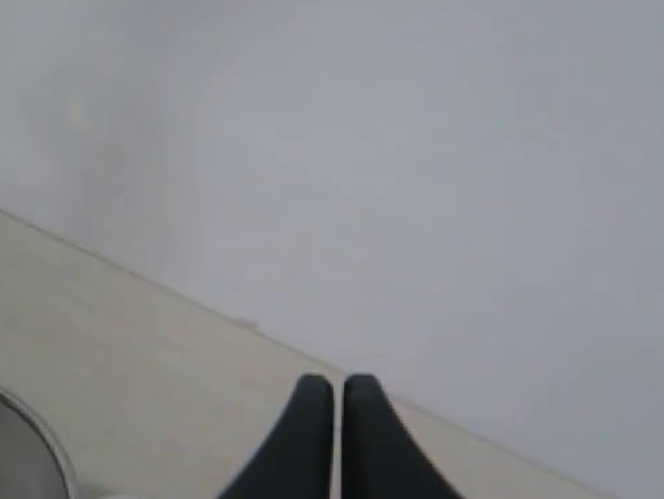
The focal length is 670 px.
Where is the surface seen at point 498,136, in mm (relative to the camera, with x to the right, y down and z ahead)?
(109, -74, 435)

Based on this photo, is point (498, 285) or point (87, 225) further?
point (87, 225)

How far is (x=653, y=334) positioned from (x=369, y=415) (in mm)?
457

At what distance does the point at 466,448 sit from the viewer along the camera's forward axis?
1.942 feet

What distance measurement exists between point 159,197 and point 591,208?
33.8cm

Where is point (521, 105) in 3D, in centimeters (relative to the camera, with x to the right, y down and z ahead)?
(11.9, -9.1, 41.8)

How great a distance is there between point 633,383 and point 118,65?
46.2cm

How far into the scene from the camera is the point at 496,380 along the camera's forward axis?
0.568 m

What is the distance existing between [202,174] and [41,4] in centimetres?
16.3

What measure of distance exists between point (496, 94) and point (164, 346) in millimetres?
342

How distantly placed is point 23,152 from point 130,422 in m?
0.246

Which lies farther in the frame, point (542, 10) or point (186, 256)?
point (186, 256)

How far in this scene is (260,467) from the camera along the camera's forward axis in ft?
0.279

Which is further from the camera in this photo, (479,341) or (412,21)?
(479,341)

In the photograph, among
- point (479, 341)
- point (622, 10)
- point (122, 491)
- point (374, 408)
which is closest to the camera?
point (374, 408)

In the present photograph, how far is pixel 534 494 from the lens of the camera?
57.4 cm

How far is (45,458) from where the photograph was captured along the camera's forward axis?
375mm

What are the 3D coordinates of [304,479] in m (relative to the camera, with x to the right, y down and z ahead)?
(-0.003, 0.028, 0.082)

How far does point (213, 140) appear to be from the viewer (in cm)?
50.8

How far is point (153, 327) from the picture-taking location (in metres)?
0.586

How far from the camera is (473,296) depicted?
1.718 ft

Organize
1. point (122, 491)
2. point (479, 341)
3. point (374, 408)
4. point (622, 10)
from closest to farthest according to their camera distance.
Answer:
point (374, 408)
point (622, 10)
point (122, 491)
point (479, 341)

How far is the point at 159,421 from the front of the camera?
513mm
